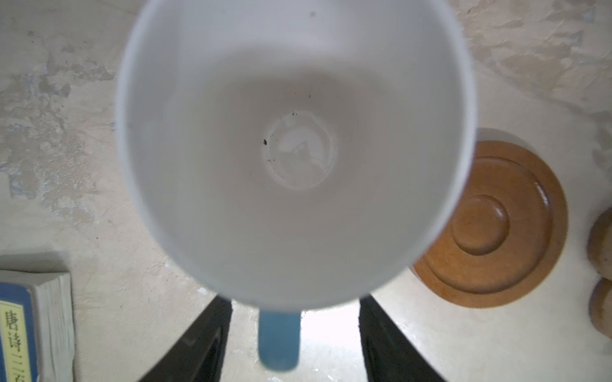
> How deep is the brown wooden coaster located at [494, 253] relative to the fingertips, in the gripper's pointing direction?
approx. 0.050 meters
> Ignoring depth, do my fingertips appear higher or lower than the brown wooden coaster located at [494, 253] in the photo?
lower
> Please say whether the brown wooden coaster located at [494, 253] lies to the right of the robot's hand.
yes
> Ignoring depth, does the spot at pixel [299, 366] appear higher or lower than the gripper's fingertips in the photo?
lower
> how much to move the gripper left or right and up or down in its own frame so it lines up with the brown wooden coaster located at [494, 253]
right 0.142 meters, down 0.020 meters
